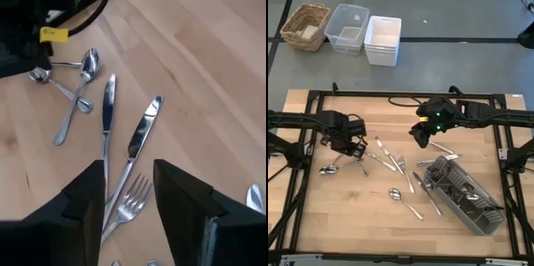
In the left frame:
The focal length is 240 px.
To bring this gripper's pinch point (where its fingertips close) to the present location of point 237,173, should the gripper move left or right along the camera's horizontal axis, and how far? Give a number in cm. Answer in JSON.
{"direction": "right", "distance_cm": 13.0}

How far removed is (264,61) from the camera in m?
0.356

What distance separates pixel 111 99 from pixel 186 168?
0.531 ft

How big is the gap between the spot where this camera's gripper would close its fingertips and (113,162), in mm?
250

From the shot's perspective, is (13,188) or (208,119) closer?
(208,119)

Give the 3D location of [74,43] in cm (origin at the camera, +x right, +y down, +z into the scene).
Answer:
(-11.8, -18.1, 47.2)

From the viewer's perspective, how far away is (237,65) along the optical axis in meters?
0.365

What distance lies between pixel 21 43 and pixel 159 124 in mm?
214

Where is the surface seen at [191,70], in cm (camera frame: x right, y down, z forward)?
(9.0, -9.6, 38.1)

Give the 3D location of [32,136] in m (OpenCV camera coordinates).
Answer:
(-0.179, 0.006, 0.413)

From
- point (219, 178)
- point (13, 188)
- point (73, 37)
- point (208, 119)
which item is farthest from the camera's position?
point (73, 37)

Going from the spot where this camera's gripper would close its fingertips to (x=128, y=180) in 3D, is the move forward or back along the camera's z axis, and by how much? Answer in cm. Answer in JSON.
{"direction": "forward", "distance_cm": 23.0}

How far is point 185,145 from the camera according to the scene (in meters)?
0.341

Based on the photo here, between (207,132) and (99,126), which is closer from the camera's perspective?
(207,132)

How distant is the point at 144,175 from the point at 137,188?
0.021 m

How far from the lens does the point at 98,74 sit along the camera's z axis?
1.397ft

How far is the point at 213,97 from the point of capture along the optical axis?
35.6cm

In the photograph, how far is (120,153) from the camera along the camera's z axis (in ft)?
1.178

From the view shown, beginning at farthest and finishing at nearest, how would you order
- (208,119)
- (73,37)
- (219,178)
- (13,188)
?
1. (73,37)
2. (13,188)
3. (208,119)
4. (219,178)

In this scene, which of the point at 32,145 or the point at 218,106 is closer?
the point at 218,106

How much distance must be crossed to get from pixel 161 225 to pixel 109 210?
2.80 inches

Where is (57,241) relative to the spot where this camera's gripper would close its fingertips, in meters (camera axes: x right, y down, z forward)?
(-0.010, -0.001, -0.074)

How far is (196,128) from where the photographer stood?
34.5 cm

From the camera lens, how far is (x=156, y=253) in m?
0.299

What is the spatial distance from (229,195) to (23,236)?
0.309 meters

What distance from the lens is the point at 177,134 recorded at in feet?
1.146

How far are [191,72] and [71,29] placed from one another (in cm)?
27.2
